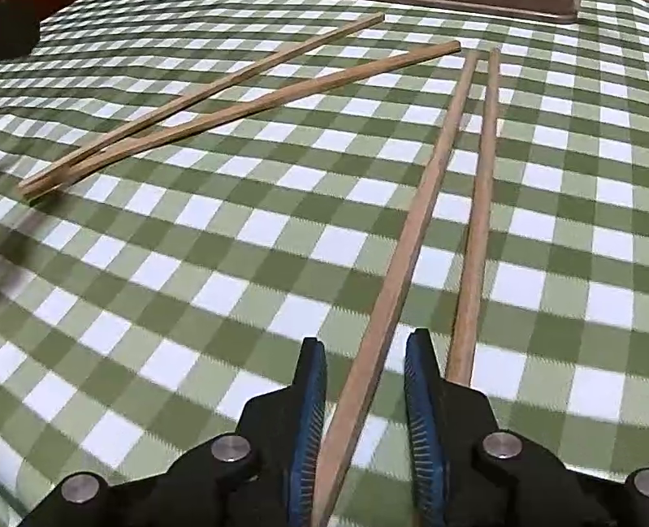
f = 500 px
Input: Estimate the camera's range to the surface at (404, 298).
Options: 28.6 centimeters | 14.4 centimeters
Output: 14.4 centimeters
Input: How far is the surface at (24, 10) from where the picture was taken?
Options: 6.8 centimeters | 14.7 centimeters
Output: 14.7 centimeters
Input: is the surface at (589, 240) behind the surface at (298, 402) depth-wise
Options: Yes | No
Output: Yes
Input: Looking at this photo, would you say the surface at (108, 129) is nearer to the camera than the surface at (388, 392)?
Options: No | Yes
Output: No
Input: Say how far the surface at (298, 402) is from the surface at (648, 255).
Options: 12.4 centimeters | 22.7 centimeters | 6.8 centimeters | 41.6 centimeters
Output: 12.4 centimeters
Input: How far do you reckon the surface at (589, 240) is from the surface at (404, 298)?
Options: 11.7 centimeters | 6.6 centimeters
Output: 6.6 centimeters
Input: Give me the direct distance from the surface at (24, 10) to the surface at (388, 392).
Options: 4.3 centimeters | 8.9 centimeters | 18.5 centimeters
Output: 18.5 centimeters
